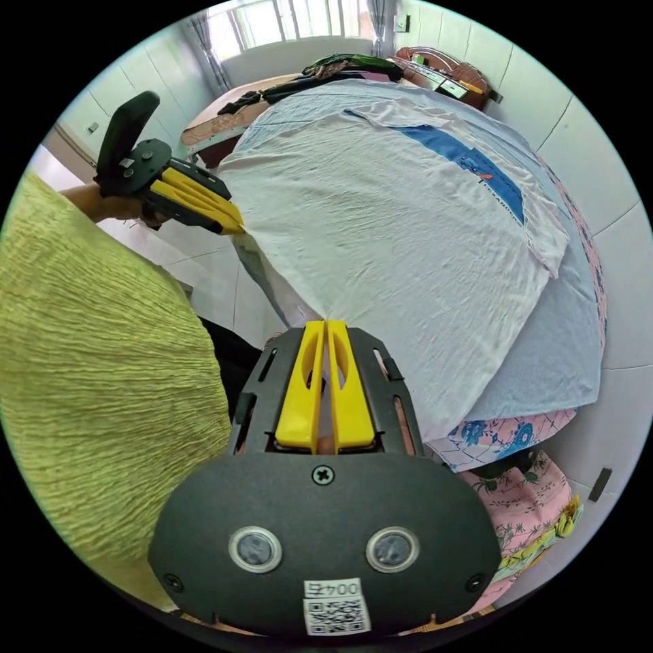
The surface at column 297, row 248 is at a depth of 25.4 centimetres.
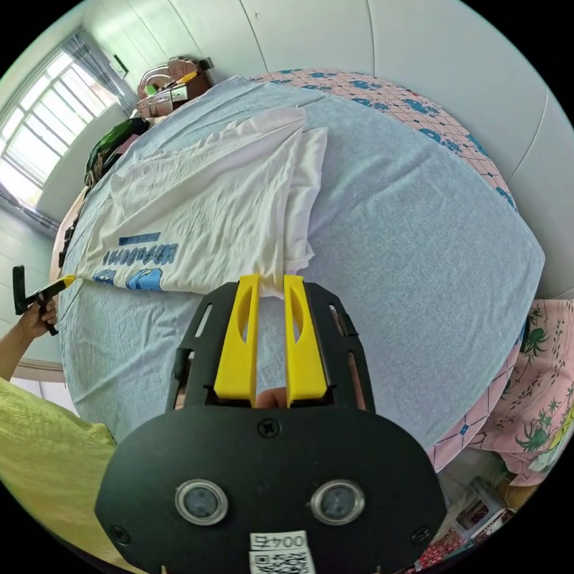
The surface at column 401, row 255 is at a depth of 21.3 centimetres.
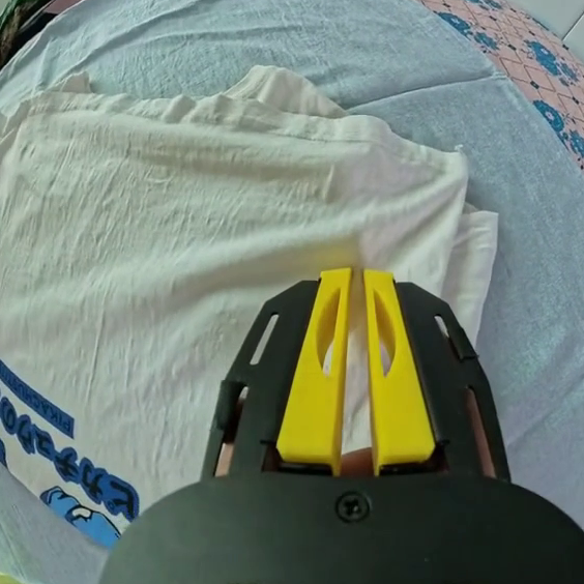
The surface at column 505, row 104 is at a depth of 22.5 centimetres.
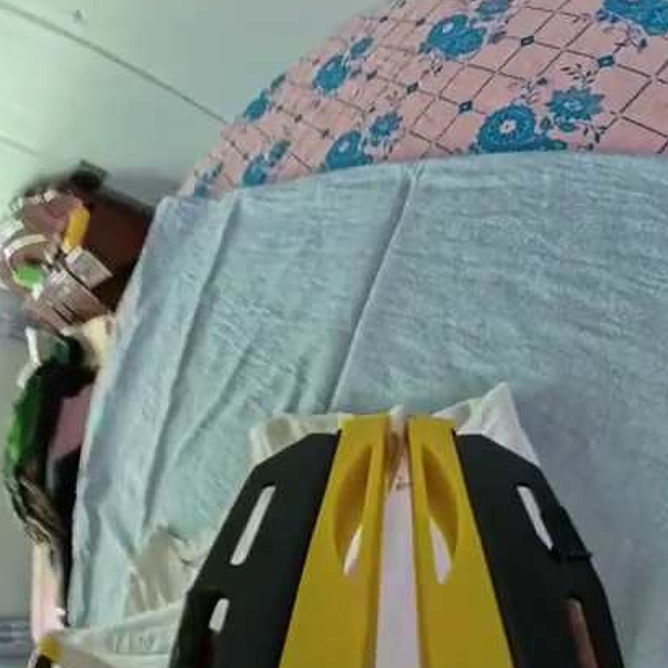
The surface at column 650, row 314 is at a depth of 21.9 centimetres.
